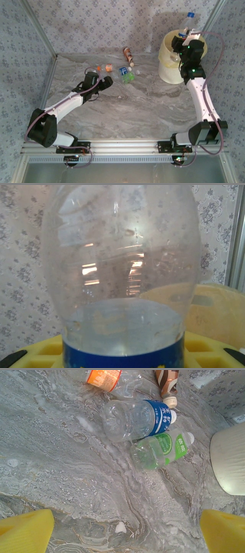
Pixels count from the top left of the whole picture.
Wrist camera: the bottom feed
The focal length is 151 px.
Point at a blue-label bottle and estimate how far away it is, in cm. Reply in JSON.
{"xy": [138, 419], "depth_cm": 23.3}
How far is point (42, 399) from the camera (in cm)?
21.3
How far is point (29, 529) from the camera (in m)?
0.073
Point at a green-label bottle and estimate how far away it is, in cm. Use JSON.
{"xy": [163, 449], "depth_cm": 25.4}
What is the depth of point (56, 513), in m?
0.195
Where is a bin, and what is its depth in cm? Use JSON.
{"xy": [230, 462], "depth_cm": 40.1}
